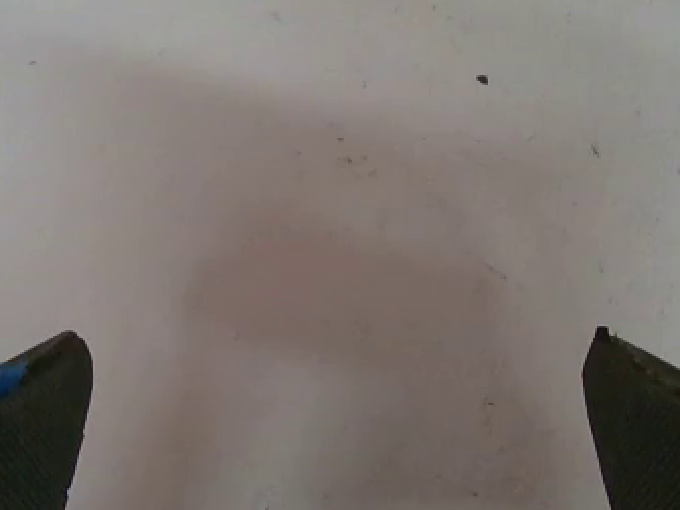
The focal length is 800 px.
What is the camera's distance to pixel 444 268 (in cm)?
19.4

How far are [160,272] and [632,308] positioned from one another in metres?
0.12

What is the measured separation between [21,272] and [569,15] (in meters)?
0.16

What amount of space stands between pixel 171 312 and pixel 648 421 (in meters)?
0.12

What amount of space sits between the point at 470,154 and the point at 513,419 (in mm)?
68

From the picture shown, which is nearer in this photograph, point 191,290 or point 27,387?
point 27,387

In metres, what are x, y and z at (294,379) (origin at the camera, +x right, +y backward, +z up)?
(-0.011, -0.187, -0.029)

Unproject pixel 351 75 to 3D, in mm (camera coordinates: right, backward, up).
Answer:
(3, -214, 48)

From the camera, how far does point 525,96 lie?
209 millimetres

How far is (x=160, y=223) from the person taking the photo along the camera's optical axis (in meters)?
0.20

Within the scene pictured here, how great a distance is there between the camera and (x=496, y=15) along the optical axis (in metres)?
0.22

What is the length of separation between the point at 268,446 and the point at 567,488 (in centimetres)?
6.8

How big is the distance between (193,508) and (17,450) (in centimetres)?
6.8

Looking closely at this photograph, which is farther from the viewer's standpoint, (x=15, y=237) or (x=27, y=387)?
(x=15, y=237)

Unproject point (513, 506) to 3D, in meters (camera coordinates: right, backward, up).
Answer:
(0.038, -0.175, -0.056)

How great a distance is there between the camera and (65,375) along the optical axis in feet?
0.46

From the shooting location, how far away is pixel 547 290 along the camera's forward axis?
19.1cm

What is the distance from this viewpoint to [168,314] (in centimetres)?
19.4

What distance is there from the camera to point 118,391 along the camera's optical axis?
0.617 ft

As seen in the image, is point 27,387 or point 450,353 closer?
point 27,387

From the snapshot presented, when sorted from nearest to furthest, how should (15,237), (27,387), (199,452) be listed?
(27,387)
(199,452)
(15,237)

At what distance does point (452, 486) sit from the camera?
0.580ft

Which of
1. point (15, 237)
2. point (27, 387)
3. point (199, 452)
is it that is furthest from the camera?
point (15, 237)
